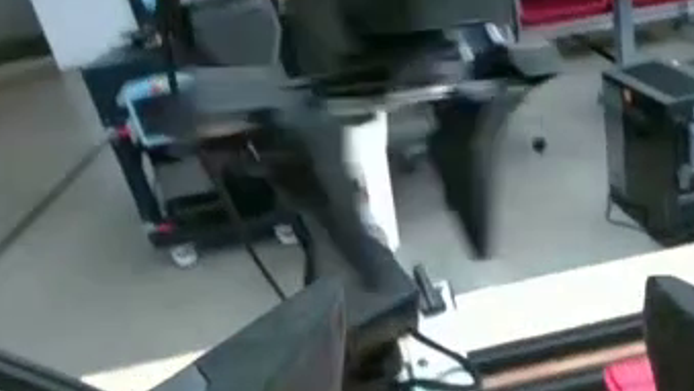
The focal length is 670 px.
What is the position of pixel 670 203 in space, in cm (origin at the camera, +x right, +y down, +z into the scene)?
(106.0, 2.8, 204.6)

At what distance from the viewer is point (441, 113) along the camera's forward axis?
12.78 inches

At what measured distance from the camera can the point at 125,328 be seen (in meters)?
2.431

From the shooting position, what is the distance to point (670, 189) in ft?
6.661

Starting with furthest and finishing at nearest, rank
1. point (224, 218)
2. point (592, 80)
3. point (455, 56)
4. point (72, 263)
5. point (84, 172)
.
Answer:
1. point (84, 172)
2. point (592, 80)
3. point (72, 263)
4. point (224, 218)
5. point (455, 56)

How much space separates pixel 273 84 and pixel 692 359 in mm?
202

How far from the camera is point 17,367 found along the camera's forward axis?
52.3 centimetres

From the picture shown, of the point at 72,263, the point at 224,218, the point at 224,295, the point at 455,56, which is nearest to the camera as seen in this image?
the point at 455,56

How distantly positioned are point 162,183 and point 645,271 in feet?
7.634

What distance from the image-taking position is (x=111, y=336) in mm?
2397

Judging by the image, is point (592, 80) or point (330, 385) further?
point (592, 80)

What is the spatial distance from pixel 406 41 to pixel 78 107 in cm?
571.4

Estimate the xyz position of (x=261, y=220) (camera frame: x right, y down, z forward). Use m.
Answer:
(-0.335, 0.098, 2.726)

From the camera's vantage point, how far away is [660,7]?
4252 mm

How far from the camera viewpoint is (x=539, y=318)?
64.4 centimetres

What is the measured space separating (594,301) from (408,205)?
7.135 feet

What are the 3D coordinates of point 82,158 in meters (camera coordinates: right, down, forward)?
(-1.685, -0.240, 4.487)

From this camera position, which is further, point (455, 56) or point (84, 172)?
point (84, 172)

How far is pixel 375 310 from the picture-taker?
0.498 m

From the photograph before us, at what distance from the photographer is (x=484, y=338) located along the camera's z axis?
2.096 ft

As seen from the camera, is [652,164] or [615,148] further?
[615,148]

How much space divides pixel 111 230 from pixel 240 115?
126.22 inches

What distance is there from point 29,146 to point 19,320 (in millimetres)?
2653
